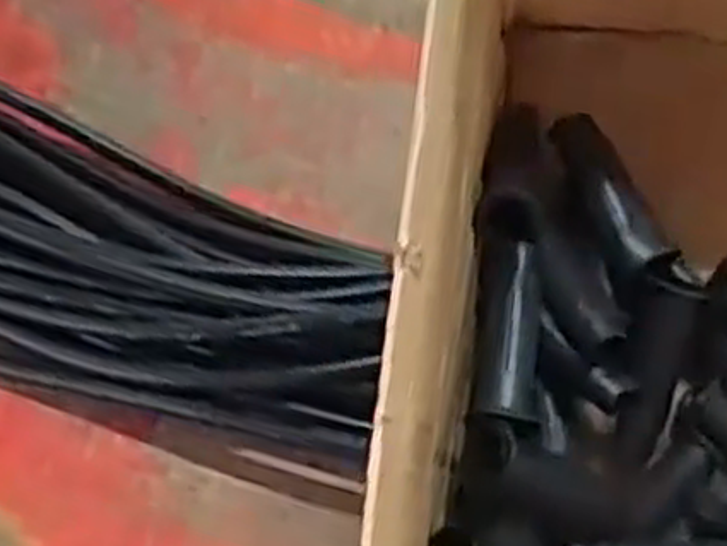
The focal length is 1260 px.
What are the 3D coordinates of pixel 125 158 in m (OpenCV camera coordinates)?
(-0.105, -0.051, 0.560)

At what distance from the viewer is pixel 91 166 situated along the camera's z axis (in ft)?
1.804

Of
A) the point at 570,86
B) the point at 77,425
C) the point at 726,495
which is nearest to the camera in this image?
the point at 726,495

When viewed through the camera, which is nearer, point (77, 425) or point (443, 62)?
point (443, 62)

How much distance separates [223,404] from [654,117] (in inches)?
7.96

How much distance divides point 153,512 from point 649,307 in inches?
8.30

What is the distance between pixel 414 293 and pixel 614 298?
144 mm

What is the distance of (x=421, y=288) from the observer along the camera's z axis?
0.306 m

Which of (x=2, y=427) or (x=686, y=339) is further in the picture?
(x=2, y=427)

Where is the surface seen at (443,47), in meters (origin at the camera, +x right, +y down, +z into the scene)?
(0.021, -0.058, 0.322)

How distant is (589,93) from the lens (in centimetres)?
47.0

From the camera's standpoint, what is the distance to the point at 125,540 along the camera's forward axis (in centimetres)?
49.7

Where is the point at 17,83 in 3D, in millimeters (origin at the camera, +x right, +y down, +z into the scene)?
(-163, -90, 603)

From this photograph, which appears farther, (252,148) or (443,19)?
(252,148)

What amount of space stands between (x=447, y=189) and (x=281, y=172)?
0.257 m

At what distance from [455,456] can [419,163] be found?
0.129 metres

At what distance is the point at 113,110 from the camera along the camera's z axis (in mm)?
596

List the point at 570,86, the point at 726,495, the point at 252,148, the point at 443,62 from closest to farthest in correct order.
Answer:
the point at 443,62 < the point at 726,495 < the point at 570,86 < the point at 252,148

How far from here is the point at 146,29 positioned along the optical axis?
0.625 meters

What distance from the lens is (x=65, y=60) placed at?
0.614 meters

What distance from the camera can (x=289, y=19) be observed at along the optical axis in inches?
24.71

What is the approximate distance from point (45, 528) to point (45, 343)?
7.4 cm

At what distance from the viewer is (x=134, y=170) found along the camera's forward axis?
553mm
